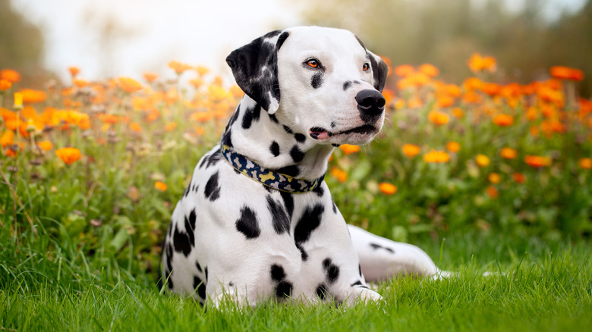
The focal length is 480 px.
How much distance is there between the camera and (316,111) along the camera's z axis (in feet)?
8.21

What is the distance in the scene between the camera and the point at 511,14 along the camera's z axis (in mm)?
29375

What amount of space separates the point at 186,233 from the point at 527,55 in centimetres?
2185

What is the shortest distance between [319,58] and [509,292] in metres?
1.67

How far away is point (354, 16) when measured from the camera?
26438 mm

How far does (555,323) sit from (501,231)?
4.11 meters

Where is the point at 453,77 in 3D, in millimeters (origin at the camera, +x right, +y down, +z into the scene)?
(6313, -3545, 19328)

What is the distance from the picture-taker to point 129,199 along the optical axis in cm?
414

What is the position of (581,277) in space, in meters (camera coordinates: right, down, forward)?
(1.75, 0.69, 2.96)

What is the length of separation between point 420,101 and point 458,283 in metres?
4.46

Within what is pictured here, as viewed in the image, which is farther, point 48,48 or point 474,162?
point 48,48

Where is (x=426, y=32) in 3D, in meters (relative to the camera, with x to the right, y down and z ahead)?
(8.10, -8.29, 30.02)

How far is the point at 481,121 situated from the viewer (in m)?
6.86

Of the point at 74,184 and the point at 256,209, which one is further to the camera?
the point at 74,184

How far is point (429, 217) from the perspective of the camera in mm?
5645

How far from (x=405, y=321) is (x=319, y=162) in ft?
3.24

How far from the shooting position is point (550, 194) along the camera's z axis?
630cm

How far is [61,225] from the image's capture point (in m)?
3.37

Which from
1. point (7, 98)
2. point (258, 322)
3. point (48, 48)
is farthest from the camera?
point (48, 48)

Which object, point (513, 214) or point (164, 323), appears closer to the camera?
point (164, 323)

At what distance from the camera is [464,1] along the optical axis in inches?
1212

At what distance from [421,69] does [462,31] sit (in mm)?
25854

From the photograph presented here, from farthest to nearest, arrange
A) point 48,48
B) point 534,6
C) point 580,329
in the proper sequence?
point 534,6 → point 48,48 → point 580,329
